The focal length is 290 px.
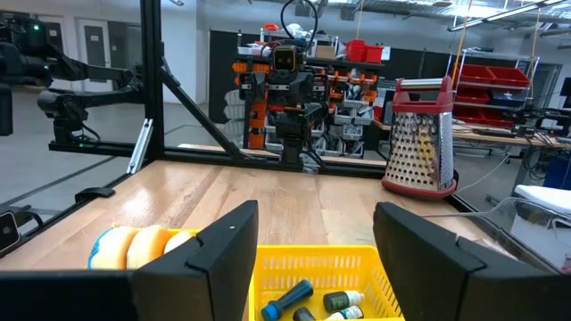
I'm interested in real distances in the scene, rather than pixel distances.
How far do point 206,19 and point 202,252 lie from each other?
5012mm

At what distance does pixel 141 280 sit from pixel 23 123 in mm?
5223

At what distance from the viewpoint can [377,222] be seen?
0.334ft

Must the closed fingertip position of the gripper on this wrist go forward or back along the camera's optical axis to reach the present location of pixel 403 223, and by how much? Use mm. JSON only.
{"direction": "back", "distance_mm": 25}

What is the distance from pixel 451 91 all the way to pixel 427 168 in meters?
0.17

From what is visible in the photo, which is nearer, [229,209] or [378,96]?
[229,209]

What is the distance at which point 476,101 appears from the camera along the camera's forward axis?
357.1 cm

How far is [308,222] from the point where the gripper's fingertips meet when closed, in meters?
0.41

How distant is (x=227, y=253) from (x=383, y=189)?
26.83 inches

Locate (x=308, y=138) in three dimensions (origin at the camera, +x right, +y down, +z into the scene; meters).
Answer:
(0.056, -0.064, 0.759)

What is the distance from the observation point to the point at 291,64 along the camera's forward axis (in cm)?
59.8

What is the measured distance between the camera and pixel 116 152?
30.17 inches

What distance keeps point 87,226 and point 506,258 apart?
51.9 cm

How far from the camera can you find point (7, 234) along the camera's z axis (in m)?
0.36

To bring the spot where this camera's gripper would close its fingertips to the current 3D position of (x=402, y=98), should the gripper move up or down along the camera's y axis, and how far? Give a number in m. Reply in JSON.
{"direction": "up", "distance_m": 0.164}

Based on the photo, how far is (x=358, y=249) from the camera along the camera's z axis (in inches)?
13.49

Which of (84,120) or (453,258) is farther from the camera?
(84,120)

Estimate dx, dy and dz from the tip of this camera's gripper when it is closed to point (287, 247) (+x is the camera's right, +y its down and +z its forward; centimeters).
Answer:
(-1.0, 7.9, 22.4)

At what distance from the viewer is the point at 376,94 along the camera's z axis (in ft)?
7.57

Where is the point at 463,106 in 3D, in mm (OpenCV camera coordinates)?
(2213, -708, 3595)

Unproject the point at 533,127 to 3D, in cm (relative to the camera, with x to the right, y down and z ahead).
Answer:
(204.1, -29.1, 237.1)

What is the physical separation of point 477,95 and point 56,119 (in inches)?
170.45

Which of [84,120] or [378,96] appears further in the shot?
[378,96]

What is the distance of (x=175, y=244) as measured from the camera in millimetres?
286

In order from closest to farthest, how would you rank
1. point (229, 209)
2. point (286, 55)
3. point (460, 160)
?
point (229, 209) → point (286, 55) → point (460, 160)

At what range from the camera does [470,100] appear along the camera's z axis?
11.702ft

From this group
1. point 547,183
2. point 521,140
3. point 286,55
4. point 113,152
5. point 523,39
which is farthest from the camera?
point 523,39
